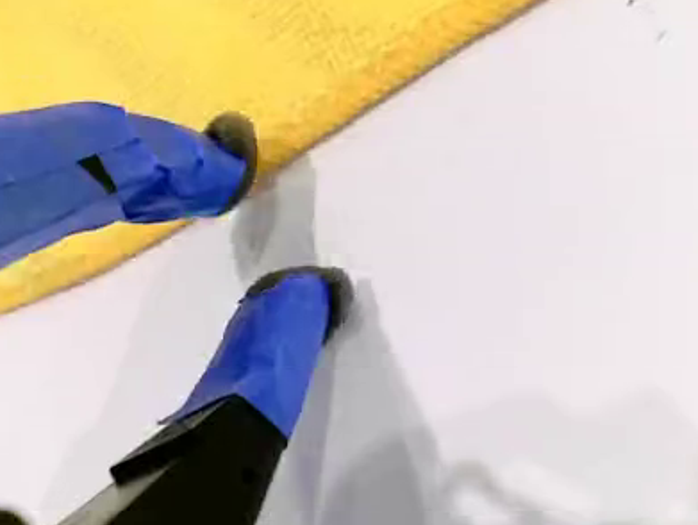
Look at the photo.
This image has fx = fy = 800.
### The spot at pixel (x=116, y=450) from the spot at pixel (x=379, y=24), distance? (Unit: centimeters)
11.6 cm

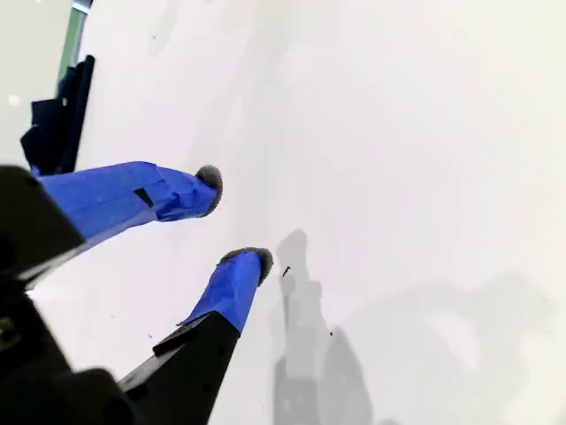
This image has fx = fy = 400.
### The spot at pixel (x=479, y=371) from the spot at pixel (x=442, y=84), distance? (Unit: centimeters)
9.6 cm

